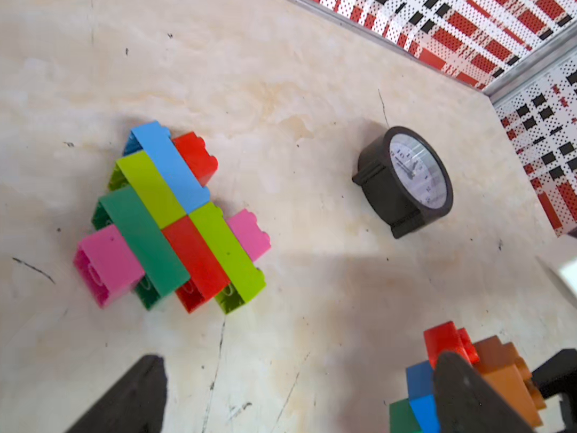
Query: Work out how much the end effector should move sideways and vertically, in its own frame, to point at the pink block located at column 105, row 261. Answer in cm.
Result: Move 10.0 cm to the left and 3.8 cm down.
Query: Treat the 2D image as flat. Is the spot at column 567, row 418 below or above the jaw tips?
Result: In the 2D image, the spot at column 567, row 418 is below the jaw tips.
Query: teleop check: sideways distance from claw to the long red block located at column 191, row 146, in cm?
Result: Estimate: 7.4 cm to the left.
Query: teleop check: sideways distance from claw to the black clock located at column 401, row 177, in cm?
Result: Estimate: 11.0 cm to the right.
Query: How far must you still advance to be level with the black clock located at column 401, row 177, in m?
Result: Something like 0.274 m.
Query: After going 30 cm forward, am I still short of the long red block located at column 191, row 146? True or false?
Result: False.
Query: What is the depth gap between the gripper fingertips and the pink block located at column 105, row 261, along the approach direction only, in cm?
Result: About 8.5 cm.
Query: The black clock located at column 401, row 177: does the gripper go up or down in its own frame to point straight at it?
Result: The gripper should go down.
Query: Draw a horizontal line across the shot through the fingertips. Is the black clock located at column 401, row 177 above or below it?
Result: The black clock located at column 401, row 177 appears above the fingertips in the shot.
